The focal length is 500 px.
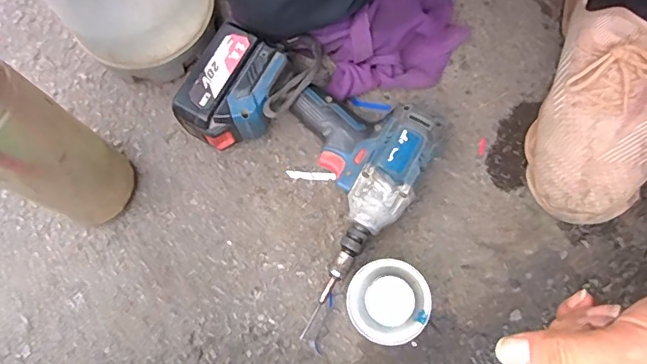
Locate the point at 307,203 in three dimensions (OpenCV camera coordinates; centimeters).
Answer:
(-1.6, 2.3, 52.0)

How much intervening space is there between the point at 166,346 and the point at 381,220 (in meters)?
0.24

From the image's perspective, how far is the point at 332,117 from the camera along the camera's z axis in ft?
1.61

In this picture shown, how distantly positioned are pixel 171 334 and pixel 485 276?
31.2 centimetres

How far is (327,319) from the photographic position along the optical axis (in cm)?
48.9

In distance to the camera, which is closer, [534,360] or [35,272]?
[534,360]

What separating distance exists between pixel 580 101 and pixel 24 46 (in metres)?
0.60

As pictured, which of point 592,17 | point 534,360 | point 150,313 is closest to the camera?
point 534,360

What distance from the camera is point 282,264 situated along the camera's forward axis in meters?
0.50

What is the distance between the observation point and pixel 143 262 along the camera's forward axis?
51.0cm

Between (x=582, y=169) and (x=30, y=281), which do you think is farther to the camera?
(x=30, y=281)

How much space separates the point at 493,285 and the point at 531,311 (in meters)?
0.04

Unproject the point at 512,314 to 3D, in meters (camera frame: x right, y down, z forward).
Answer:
(0.181, 0.127, 0.481)

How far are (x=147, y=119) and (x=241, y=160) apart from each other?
0.381ft

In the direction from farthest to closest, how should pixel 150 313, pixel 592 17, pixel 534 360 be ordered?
pixel 150 313 → pixel 592 17 → pixel 534 360

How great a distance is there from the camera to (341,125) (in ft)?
1.60

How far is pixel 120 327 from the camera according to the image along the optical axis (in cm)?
49.4

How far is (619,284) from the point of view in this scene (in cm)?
48.4

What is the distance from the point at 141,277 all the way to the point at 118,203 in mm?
78

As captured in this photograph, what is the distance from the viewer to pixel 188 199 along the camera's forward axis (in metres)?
0.53

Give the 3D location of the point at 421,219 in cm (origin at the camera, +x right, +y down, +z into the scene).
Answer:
(10.0, 3.9, 51.3)

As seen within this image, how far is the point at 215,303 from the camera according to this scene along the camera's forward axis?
19.54 inches
